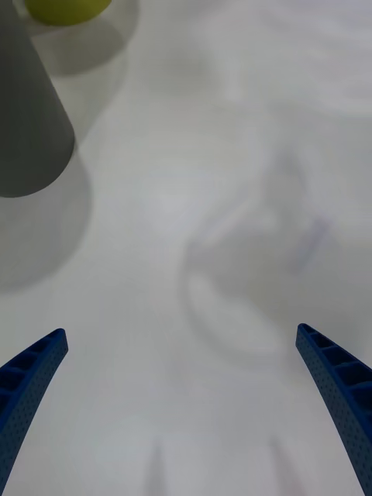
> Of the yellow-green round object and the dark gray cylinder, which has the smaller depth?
The dark gray cylinder
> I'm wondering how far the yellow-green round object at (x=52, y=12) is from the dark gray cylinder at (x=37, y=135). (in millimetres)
261 mm
